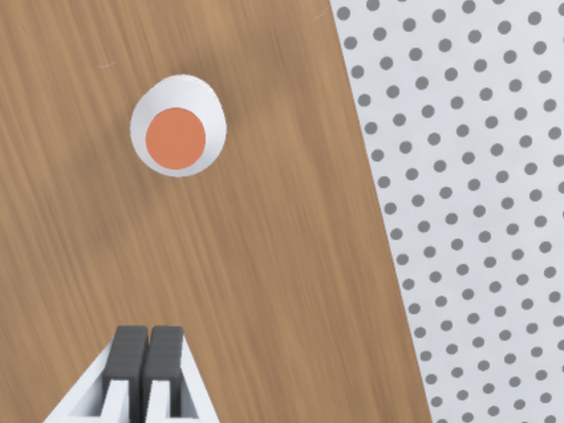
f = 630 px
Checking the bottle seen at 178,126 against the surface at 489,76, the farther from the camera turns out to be the surface at 489,76.
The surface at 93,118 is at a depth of 16.9 in.
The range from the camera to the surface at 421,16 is 46.4 in.
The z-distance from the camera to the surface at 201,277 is 18.5 in.
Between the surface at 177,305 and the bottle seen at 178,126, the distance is 7.9 in.
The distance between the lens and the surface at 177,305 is 18.6 in.
